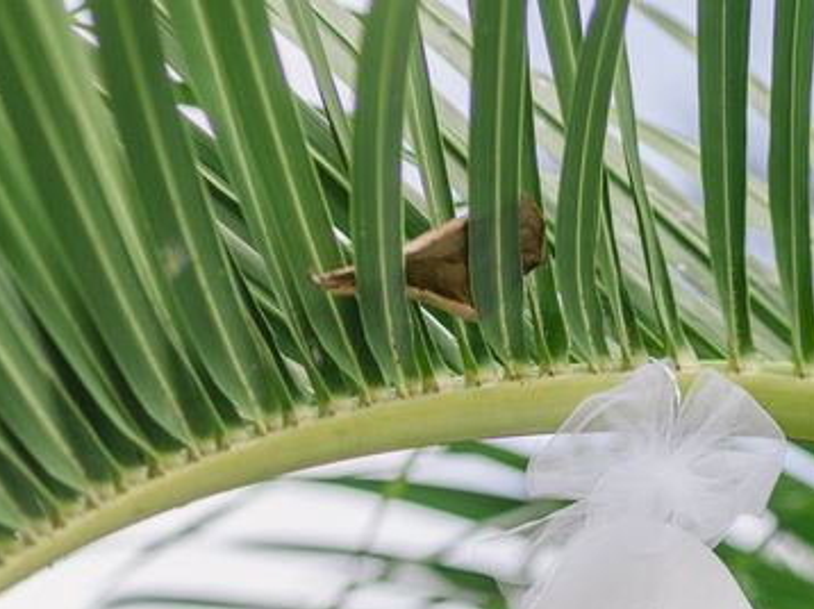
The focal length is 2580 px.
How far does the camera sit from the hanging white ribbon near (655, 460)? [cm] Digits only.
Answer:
122.0
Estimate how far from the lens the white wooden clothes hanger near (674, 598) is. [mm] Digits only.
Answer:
1168
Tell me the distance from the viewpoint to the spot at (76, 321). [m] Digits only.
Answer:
1.139
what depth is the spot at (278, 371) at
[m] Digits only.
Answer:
1.192
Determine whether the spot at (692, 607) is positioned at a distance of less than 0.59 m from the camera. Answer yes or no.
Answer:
No.
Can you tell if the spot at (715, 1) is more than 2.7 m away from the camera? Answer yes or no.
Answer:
No.
